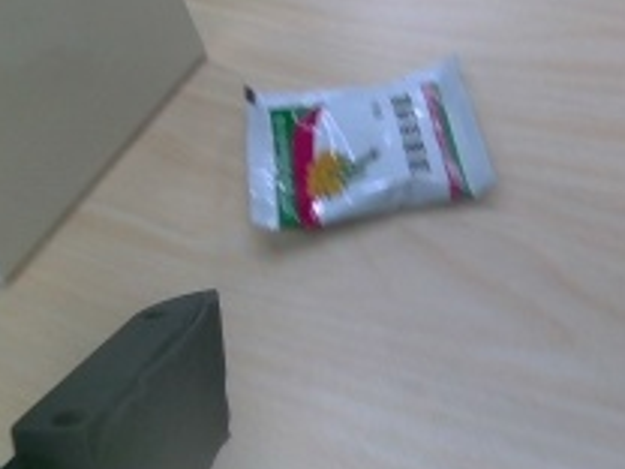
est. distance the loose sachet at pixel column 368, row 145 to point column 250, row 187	4.3cm
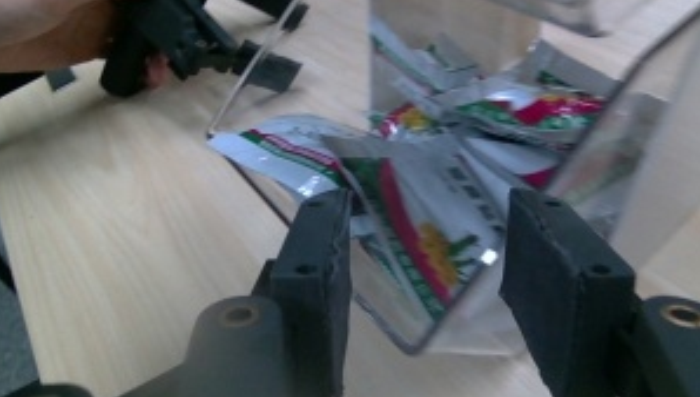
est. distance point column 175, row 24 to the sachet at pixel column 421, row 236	22.0cm
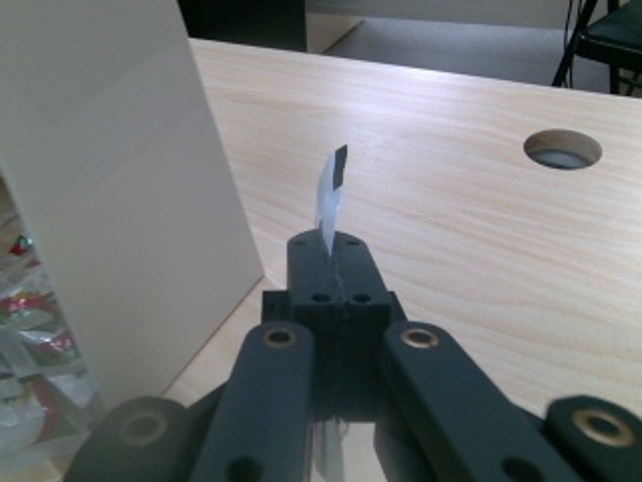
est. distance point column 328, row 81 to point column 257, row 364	42.5cm
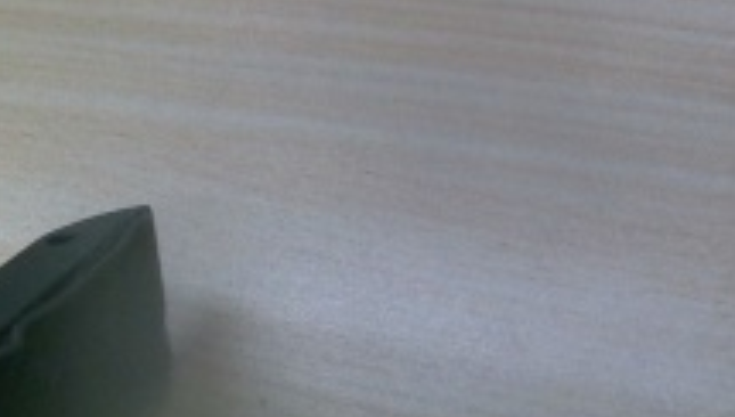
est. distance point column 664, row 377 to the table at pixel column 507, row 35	5.9cm
